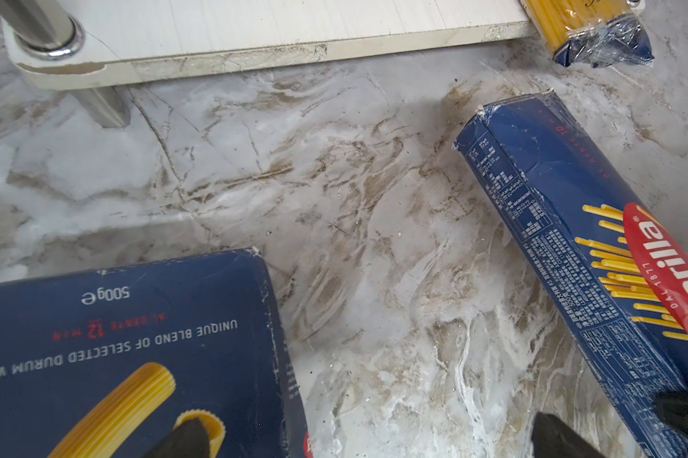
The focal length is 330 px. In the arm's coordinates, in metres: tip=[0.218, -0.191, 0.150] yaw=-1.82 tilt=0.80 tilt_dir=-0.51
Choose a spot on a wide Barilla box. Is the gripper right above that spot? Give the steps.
Wide Barilla box: pixel (86, 349)
Going straight down, the gripper lands at: (319, 390)
Offset right in the image ≈ -0.108 m
Offset up in the image ≈ 0.023 m
Image right, in the arm's axes = (cos(yaw), sin(yaw)) = (cos(-1.82), sin(-1.82)) = (-0.247, -0.969)
Image up, in the arm's axes = (-sin(yaw), cos(yaw)) = (0.969, -0.247)
Move = offset right * image right + offset up * image up = -0.108 * (-0.247, -0.969) + 0.023 * (0.969, -0.247) = (0.049, 0.099) m
Target = tip + move = (0.218, -0.191) + (0.049, 0.099) = (0.267, -0.092) m
Length of the move = sqrt(0.049^2 + 0.099^2) = 0.110 m
Lined up (within 0.02 m)? 0.110 >= 0.02, so no
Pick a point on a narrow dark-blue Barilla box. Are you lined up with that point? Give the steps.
Narrow dark-blue Barilla box: pixel (593, 258)
Going straight down, the gripper lands at: (319, 390)
Offset right in the image ≈ 0.139 m
Offset up in the image ≈ 0.069 m
Image right, in the arm's axes = (cos(yaw), sin(yaw)) = (cos(-1.82), sin(-1.82)) = (-0.247, -0.969)
Image up, in the arm's axes = (-sin(yaw), cos(yaw)) = (0.969, -0.247)
Move = offset right * image right + offset up * image up = 0.139 * (-0.247, -0.969) + 0.069 * (0.969, -0.247) = (0.033, -0.152) m
Target = tip + move = (0.218, -0.191) + (0.033, -0.152) = (0.251, -0.343) m
Length of the move = sqrt(0.033^2 + (-0.152)^2) = 0.156 m
Lined up (within 0.02 m)? 0.156 >= 0.02, so no
